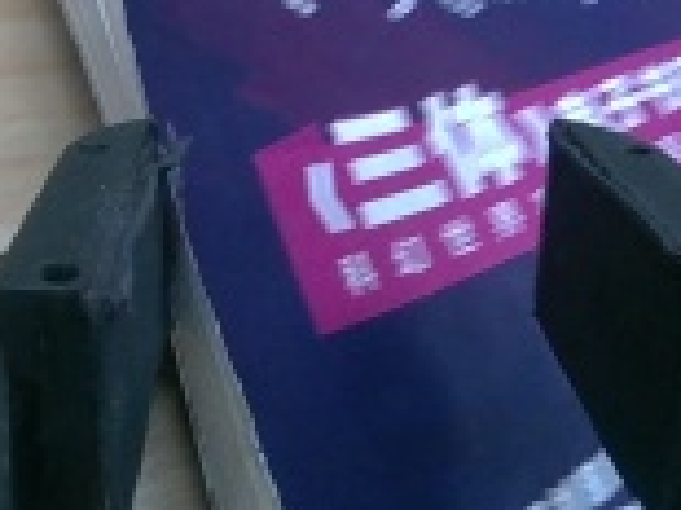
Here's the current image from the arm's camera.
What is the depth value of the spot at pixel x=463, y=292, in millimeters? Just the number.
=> 114
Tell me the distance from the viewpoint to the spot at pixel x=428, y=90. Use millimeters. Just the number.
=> 139
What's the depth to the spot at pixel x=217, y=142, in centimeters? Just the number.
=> 10.9
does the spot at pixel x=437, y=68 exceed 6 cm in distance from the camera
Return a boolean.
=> True
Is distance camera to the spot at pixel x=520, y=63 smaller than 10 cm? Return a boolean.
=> False
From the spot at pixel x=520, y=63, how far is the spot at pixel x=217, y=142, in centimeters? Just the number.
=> 6.7
